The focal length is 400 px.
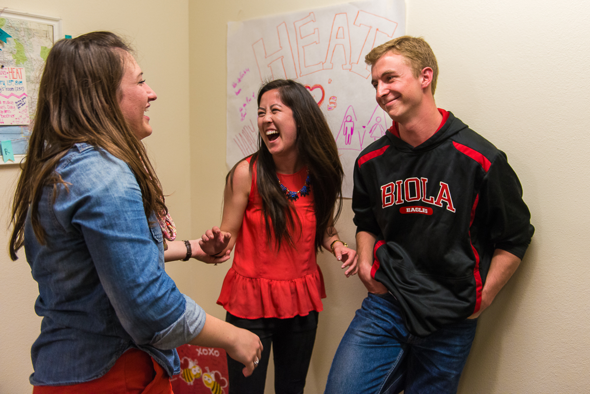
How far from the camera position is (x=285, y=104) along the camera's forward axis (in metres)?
1.51

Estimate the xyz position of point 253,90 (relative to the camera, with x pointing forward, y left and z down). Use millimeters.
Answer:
(2068, 217, -557)

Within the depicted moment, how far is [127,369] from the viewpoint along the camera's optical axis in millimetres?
850

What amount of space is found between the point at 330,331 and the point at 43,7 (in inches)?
77.5

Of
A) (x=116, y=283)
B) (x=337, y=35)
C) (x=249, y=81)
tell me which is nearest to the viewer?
(x=116, y=283)

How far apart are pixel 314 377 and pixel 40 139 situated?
5.49ft

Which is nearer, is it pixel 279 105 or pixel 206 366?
pixel 279 105

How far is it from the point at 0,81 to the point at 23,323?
1061mm

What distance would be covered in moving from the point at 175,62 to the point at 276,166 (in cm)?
116

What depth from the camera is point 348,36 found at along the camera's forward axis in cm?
170

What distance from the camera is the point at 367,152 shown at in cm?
146

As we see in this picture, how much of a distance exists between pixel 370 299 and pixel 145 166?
0.94 metres

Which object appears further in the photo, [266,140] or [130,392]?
[266,140]

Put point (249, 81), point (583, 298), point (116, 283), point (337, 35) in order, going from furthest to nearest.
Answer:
1. point (249, 81)
2. point (337, 35)
3. point (583, 298)
4. point (116, 283)

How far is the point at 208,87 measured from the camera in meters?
2.30

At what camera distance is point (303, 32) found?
183 centimetres

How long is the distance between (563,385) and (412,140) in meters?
0.94

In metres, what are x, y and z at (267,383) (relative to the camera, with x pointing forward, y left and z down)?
(2.16, 0.15, 1.02)

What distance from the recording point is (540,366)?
134 cm

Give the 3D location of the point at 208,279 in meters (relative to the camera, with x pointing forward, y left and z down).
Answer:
(2.43, 0.53, 0.50)

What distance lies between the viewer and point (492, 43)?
138 cm

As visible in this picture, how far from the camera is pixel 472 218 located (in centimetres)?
126

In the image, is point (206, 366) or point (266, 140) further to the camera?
point (206, 366)
